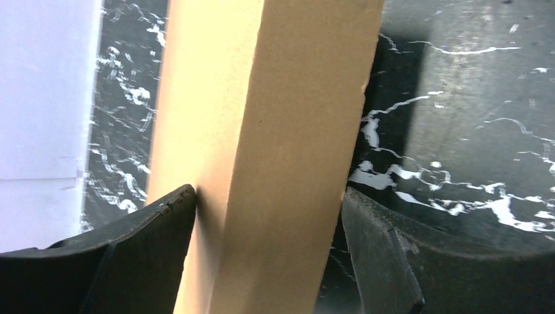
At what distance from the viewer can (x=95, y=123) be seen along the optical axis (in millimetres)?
513

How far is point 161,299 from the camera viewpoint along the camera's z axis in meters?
0.105

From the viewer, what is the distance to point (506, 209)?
0.149m

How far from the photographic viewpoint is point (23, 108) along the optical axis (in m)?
0.470

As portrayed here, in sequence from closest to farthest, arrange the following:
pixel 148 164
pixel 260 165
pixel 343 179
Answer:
pixel 260 165 → pixel 343 179 → pixel 148 164

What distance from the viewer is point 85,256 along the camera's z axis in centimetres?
6.3

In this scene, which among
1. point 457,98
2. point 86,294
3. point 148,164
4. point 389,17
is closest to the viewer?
point 86,294

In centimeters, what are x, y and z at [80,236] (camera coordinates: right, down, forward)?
(-5.7, 2.3, 8.3)

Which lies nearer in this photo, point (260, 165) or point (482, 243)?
point (260, 165)

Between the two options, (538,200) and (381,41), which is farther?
(381,41)

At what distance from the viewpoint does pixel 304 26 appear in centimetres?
11.2

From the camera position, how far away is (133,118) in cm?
41.5

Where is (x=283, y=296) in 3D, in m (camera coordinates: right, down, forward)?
(0.005, 0.067, 0.139)

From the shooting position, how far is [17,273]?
4.7 cm

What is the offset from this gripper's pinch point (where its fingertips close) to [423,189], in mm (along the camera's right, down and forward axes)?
(96, 1, 25)

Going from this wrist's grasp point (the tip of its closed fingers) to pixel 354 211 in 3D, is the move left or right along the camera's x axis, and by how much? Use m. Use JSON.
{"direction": "right", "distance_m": 0.039}

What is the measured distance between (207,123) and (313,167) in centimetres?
5.6

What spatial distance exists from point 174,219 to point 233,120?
0.048 metres

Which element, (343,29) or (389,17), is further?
(389,17)

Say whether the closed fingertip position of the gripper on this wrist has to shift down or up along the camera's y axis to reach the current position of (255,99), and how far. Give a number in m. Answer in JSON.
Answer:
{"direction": "up", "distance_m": 0.041}

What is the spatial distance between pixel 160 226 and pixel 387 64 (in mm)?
168

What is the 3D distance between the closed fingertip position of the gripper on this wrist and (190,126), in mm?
60

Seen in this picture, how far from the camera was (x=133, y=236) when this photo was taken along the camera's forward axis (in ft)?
0.276

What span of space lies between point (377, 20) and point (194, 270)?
14.6 cm

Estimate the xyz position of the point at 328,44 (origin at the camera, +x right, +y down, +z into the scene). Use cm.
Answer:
(2.4, -4.9, 11.9)

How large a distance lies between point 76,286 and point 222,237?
0.204ft

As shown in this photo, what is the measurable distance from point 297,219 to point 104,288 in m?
0.082
